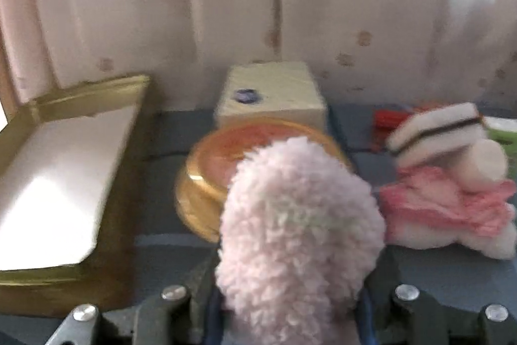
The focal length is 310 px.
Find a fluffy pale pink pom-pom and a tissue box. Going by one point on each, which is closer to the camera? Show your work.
Fluffy pale pink pom-pom: pixel (303, 227), depth ~ 8.3 cm
Tissue box: pixel (280, 89), depth ~ 28.9 cm
Depths: 8.3 < 28.9
Closer to the camera: fluffy pale pink pom-pom
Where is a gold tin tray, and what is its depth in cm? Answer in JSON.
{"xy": [35, 232], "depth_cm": 18.2}
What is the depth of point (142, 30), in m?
0.297
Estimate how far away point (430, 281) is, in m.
0.174
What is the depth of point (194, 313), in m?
0.073
